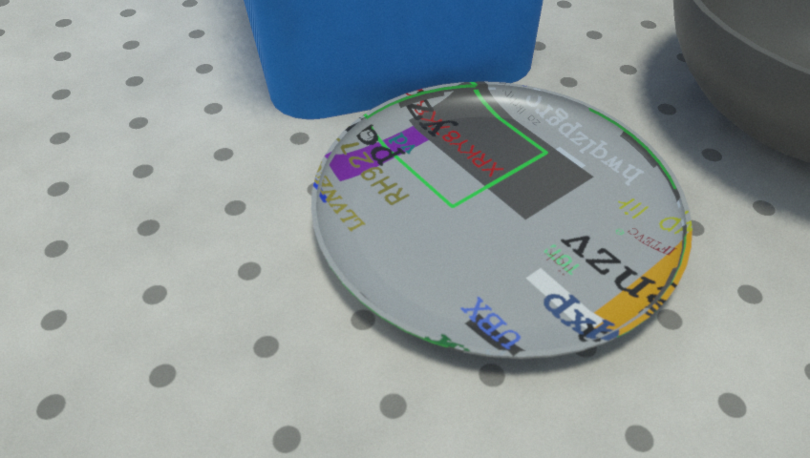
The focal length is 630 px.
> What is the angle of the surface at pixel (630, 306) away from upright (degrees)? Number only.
66
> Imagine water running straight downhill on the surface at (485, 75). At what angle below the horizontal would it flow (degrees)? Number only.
90
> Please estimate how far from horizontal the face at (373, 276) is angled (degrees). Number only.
16
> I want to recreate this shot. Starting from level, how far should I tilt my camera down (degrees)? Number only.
49
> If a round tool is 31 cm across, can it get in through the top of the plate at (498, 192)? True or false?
False
